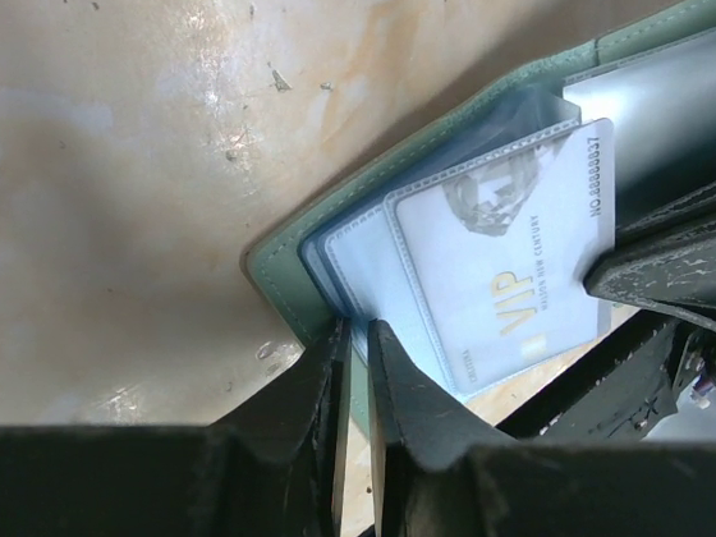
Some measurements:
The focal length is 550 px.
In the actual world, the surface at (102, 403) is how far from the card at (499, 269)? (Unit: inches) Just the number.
4.1

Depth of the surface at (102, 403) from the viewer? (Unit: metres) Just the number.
0.119

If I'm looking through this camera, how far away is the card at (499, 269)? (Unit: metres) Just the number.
0.153

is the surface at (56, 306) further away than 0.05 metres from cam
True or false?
True.

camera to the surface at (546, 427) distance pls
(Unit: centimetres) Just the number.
28.7

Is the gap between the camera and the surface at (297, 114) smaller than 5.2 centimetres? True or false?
False.

